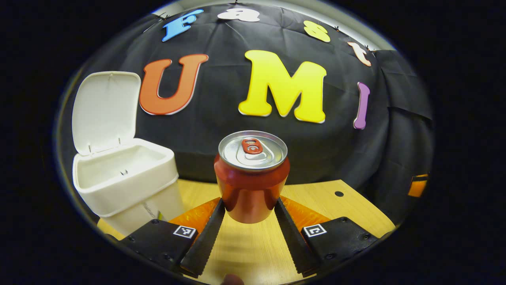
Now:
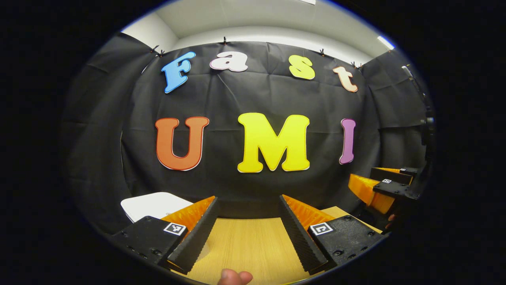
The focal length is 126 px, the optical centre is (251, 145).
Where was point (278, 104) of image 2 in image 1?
[292, 51]
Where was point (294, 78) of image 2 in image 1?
[309, 36]
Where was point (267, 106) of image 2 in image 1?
[280, 49]
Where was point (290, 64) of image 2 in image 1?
[305, 25]
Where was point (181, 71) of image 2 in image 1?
[184, 23]
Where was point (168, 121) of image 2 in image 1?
[160, 63]
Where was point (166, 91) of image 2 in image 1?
[163, 39]
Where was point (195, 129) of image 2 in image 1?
[189, 66]
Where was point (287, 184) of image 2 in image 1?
[297, 137]
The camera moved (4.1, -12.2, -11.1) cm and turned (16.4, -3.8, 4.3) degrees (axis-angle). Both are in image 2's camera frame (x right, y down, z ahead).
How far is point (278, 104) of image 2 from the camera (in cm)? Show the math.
Match in image 1: (292, 51)
Lens distortion: too large to triangulate
Depth by eye ≈ 58.7 cm
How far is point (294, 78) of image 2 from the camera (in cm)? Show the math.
Match in image 1: (309, 36)
Lens distortion: too large to triangulate
Depth by eye ≈ 61.0 cm
